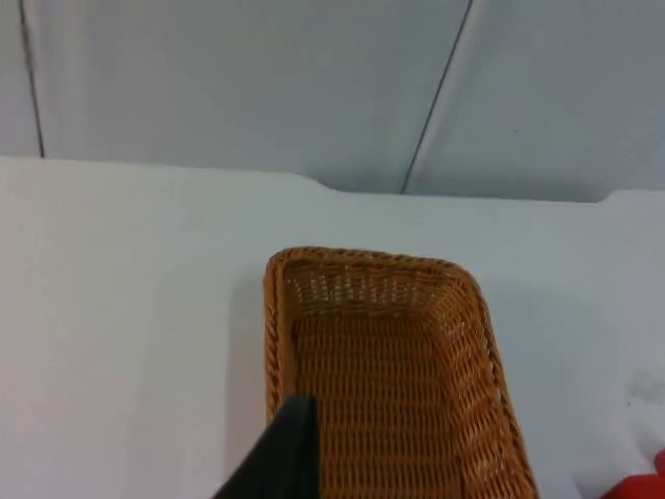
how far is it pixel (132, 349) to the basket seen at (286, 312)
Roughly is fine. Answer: Around 0.13 m
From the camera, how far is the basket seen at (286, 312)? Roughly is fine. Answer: Around 0.52 m
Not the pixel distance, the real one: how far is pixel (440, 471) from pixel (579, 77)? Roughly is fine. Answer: Around 0.45 m
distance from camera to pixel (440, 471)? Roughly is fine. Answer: Around 0.48 m
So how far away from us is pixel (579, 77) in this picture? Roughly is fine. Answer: Around 0.69 m
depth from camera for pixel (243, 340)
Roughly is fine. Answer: Around 0.55 m
